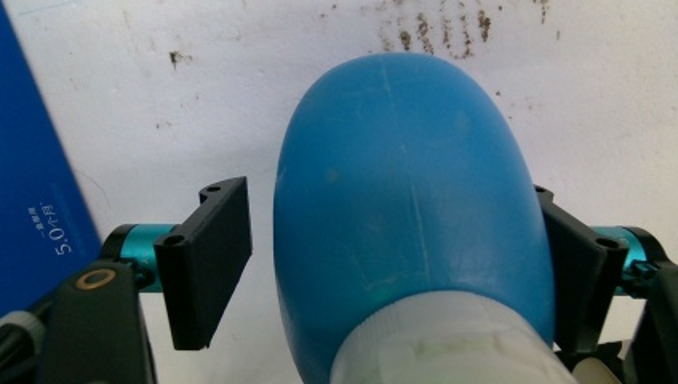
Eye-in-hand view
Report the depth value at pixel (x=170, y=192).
22.5 cm
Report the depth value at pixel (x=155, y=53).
20.1 cm
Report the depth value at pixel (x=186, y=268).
7.1 cm
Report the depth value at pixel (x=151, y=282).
7.7 cm
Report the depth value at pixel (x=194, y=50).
20.0 cm
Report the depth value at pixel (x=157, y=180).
22.3 cm
